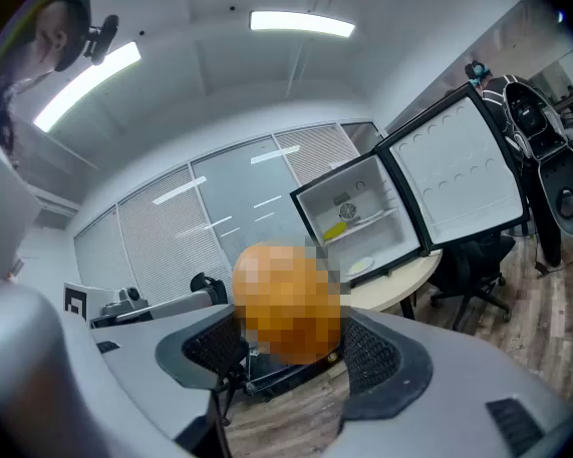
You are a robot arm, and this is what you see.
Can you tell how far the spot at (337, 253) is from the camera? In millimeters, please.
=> 772
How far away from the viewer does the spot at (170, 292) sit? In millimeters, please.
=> 1282
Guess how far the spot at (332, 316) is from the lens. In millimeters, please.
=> 74
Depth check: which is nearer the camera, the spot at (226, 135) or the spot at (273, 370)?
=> spot at (273, 370)
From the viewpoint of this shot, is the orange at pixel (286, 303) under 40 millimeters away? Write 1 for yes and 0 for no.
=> 0
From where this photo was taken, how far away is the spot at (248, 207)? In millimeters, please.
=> 1579
